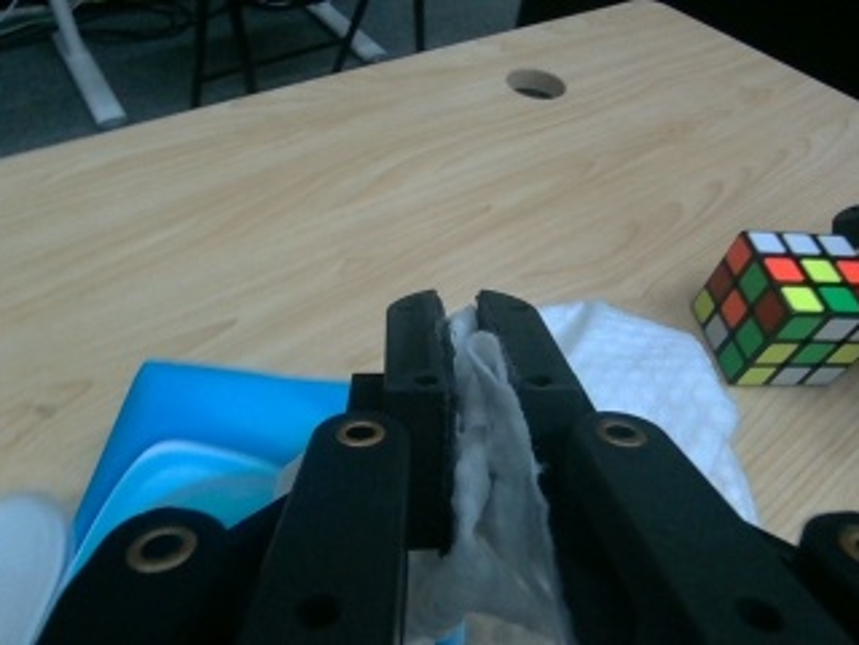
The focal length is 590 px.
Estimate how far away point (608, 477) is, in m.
0.06
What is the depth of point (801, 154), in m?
0.45
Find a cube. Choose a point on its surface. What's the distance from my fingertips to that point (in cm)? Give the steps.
Where the fingertips would meet: pixel (452, 361), depth ≈ 11.4 cm
Cube: pixel (793, 302), depth ≈ 25.8 cm
Forward = object depth - fingertip depth = 25.8 - 11.4 = 14.4 cm
Right of the fingertips ≈ 16.4 cm
Down from the fingertips ≈ -1.7 cm
Distance = √(forward² + right² + down²) = √(14.4² + 16.4² + (-1.7)²) = 21.9 cm
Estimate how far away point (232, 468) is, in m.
0.17
